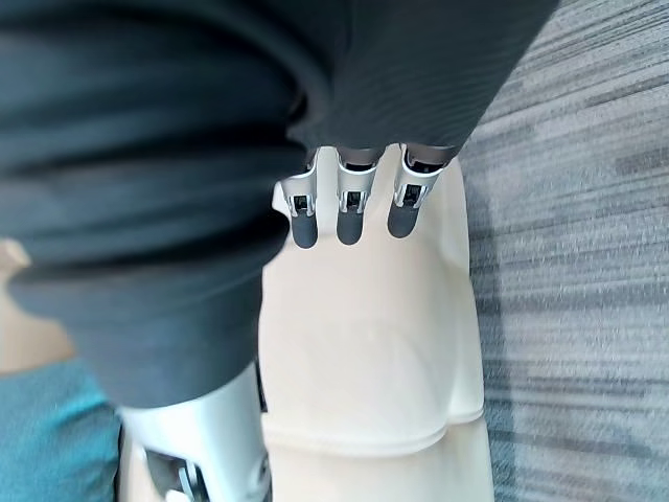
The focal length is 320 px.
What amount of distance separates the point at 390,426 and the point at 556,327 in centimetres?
38.3

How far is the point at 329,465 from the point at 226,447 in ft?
0.731

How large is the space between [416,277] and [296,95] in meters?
0.265

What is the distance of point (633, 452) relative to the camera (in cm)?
41.6

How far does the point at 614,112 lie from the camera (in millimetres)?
480

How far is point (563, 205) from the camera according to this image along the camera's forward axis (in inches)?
19.77

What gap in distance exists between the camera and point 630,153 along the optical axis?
18.14 inches

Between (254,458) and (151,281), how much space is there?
0.162 ft

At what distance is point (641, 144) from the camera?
0.455 metres

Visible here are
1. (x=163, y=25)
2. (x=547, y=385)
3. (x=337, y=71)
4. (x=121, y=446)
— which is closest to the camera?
(x=163, y=25)

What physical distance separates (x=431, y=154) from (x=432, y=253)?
0.246 metres

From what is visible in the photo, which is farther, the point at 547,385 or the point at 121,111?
the point at 547,385

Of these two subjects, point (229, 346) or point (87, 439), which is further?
point (87, 439)

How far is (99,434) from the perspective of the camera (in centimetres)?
38.3

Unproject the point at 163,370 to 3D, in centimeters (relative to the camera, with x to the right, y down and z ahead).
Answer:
(-3.0, 1.9, 5.8)

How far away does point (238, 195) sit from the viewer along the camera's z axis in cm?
5.3

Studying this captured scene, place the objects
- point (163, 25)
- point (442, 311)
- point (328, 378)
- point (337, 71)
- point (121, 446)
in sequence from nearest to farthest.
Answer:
point (163, 25) → point (337, 71) → point (328, 378) → point (442, 311) → point (121, 446)

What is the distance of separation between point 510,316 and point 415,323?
32.9cm

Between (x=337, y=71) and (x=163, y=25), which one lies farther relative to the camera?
(x=337, y=71)

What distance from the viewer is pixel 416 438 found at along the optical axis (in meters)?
0.262

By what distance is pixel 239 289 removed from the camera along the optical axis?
0.199 feet

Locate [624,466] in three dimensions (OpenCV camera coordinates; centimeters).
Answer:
(40.7, 27.5, 41.9)

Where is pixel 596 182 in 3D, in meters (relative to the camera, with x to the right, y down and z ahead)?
(0.414, -0.126, 0.481)
